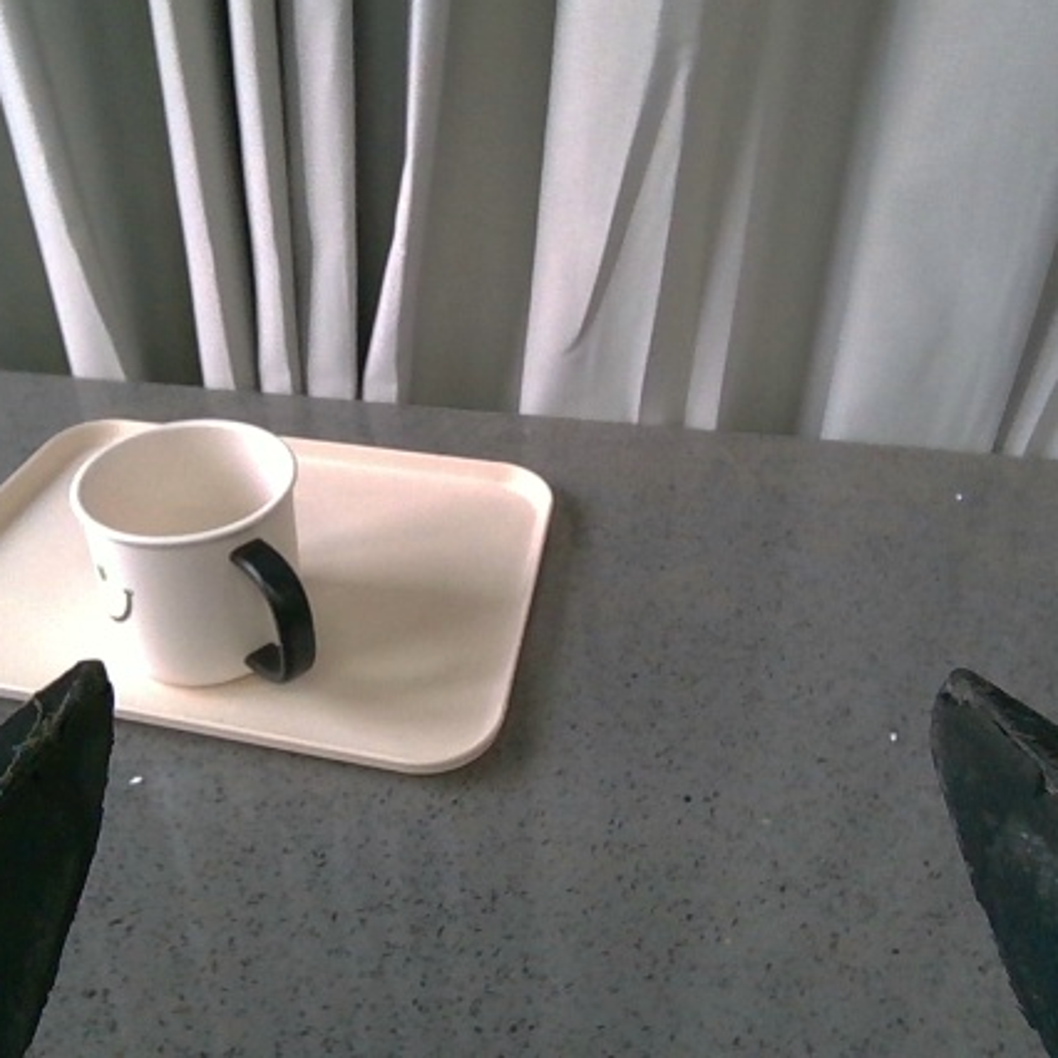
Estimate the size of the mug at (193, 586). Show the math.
Actual span ≈ 11.8 cm
Edge pixels: (177, 422), (204, 684)
Span in pixels = √((204 - 177)² + (684 - 422)²) = 263 px
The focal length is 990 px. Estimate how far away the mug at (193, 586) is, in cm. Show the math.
Depth = focal length · actual span / span in pixels = 990 · 11.8 / 263 = 44.4 cm
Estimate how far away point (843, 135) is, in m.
0.530
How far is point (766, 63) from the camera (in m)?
0.495
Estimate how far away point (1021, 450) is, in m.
0.583
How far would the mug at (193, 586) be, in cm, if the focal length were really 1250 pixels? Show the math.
Depth = focal length · actual span / span in pixels = 1250 · 11.8 / 263 = 56.1 cm
